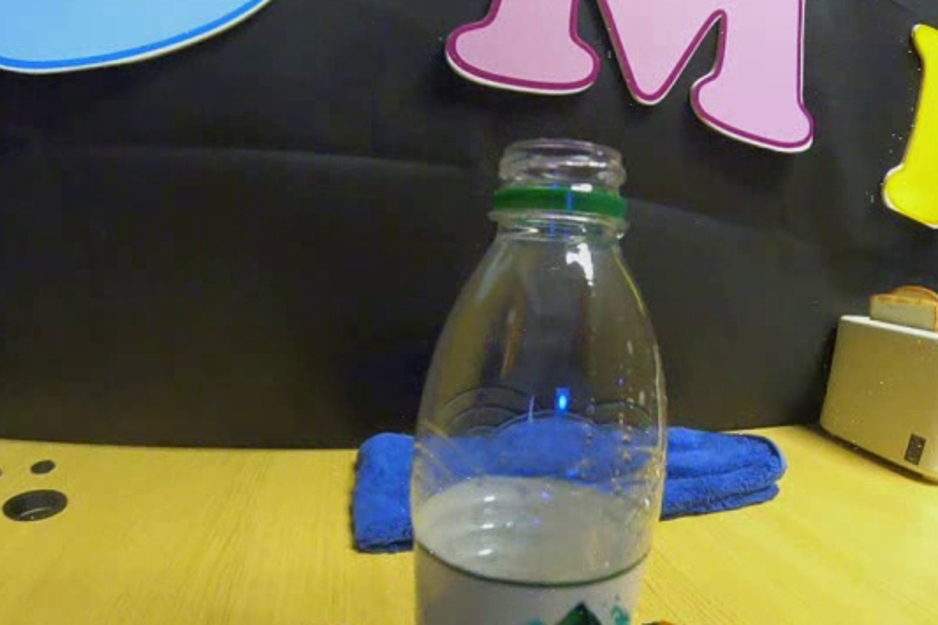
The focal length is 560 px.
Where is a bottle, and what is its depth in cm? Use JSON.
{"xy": [542, 397], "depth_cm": 11.6}
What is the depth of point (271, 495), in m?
0.39
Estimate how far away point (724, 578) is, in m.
0.31
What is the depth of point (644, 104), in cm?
39.7
